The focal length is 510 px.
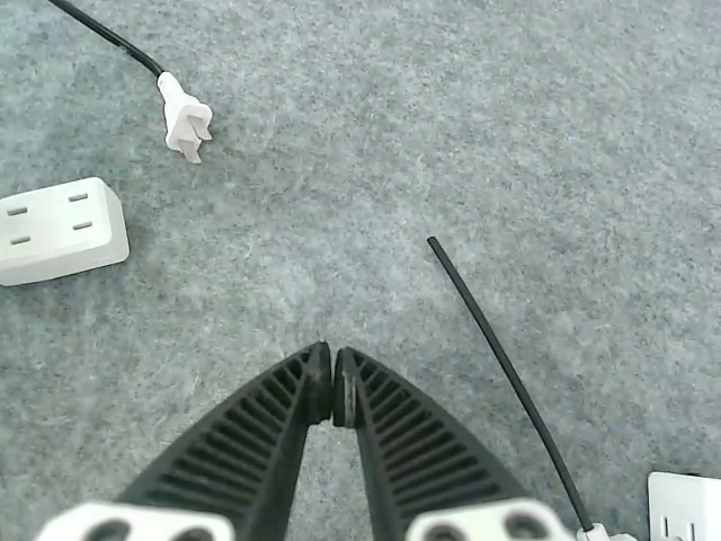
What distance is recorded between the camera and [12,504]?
6.79 inches

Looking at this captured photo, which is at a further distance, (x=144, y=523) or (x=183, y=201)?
(x=183, y=201)

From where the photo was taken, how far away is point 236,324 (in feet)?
0.683

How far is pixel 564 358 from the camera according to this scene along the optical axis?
22.8cm

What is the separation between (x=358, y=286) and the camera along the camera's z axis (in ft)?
0.734

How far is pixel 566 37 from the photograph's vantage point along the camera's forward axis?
0.307 meters

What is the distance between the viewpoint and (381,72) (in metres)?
0.272

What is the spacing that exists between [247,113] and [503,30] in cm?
16.1

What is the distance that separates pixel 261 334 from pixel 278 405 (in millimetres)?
103

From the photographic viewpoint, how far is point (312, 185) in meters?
0.239

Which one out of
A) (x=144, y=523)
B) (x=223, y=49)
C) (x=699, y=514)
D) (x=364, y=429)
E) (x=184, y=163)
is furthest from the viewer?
(x=223, y=49)

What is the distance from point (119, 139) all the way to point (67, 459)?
13.6 cm

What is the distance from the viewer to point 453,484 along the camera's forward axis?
8.6cm

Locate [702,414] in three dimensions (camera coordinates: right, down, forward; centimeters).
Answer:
(15.0, 6.5, 23.0)

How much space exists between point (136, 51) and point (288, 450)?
0.227 m

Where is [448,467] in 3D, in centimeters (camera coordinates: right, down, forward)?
(1.4, 3.4, 8.9)

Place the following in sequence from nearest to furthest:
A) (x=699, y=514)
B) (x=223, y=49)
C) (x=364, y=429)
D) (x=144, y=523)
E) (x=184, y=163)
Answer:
(x=144, y=523) < (x=364, y=429) < (x=699, y=514) < (x=184, y=163) < (x=223, y=49)

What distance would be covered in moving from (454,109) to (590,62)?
0.324 feet

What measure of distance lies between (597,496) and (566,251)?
0.360 feet

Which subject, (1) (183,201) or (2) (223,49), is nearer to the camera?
(1) (183,201)

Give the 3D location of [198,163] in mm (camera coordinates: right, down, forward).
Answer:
(-79, -49, 232)

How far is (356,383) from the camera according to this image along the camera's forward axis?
0.384ft
